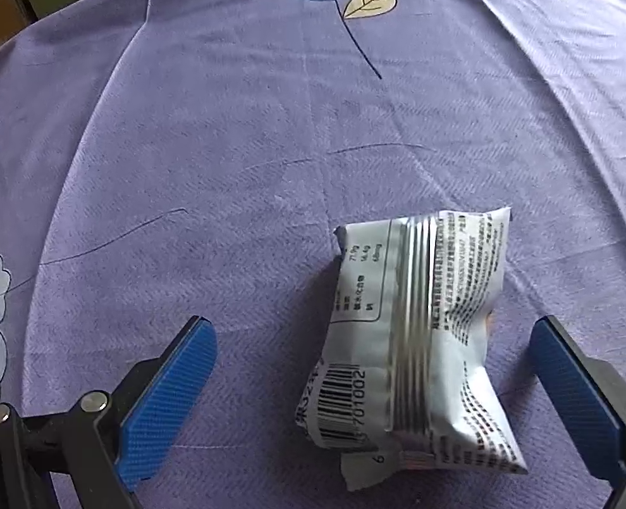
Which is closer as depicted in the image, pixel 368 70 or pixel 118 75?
pixel 368 70

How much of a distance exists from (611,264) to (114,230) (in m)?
0.198

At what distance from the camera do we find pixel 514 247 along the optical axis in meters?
0.123

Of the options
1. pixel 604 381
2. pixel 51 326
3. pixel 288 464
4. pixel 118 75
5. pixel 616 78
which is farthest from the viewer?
pixel 118 75

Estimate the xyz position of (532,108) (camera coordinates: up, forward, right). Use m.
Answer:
(0.067, 0.151, 0.101)

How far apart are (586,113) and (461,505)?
179mm

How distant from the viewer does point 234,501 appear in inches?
3.94

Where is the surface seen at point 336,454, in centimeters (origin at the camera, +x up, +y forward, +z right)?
(-5.9, 10.4, 0.5)

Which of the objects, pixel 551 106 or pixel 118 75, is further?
pixel 118 75

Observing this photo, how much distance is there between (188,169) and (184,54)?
0.095m

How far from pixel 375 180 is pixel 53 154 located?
0.179m

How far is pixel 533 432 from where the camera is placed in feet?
0.314

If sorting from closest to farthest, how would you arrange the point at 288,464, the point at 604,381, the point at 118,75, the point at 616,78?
the point at 604,381 < the point at 288,464 < the point at 616,78 < the point at 118,75

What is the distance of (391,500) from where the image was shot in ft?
0.311

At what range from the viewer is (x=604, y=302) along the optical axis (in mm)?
108

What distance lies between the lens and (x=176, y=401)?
9.4 centimetres

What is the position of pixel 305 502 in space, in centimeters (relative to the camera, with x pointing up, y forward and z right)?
(-7.3, 9.8, -0.5)

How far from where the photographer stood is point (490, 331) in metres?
0.112

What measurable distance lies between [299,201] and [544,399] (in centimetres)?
11.0

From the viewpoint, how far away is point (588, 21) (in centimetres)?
18.3

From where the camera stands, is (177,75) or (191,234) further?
(177,75)

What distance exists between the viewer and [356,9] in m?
0.204

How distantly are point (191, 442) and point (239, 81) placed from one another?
0.163 m
